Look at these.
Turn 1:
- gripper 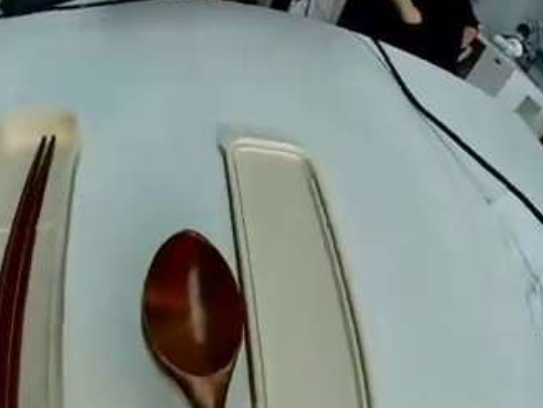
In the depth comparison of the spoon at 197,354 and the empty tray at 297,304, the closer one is the spoon.
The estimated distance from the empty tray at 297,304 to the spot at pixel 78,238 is 106 mm.
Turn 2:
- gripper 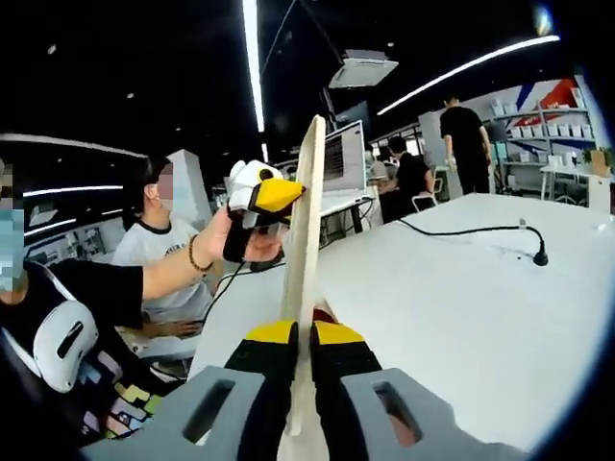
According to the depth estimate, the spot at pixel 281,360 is 68 mm from the camera.
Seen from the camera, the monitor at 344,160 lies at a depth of 652 mm.
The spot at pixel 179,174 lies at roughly 3681 mm from the camera.
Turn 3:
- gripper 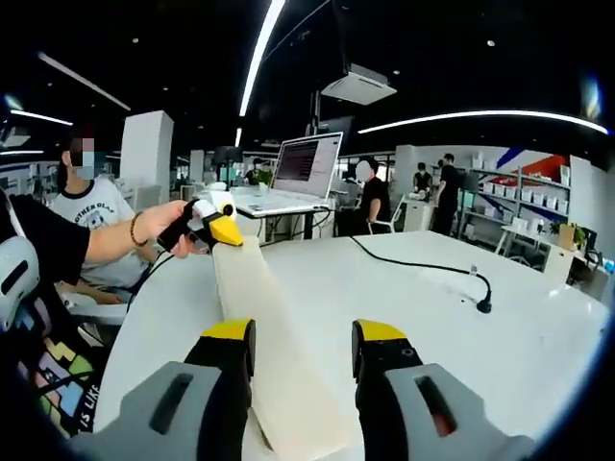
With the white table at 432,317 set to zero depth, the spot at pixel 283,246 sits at 317 mm.
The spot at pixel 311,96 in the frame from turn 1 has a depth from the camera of 292 mm.
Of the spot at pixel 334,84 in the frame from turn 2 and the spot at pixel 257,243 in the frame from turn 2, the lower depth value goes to the spot at pixel 257,243 in the frame from turn 2.
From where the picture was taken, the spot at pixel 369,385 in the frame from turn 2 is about 48 mm away.
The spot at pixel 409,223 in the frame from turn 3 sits 3094 mm from the camera.
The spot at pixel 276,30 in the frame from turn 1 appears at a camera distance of 386 mm.
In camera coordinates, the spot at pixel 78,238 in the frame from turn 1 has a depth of 139 mm.
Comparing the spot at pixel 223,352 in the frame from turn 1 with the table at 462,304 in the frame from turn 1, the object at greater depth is the table at 462,304 in the frame from turn 1.
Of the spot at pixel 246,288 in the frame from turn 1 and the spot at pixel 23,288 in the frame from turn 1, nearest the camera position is the spot at pixel 23,288 in the frame from turn 1.
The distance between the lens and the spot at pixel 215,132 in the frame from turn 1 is 217 mm.
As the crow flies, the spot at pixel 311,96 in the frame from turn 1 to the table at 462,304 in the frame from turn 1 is 201 mm.
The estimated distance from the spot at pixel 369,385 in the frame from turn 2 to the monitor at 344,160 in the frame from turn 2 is 675 mm.
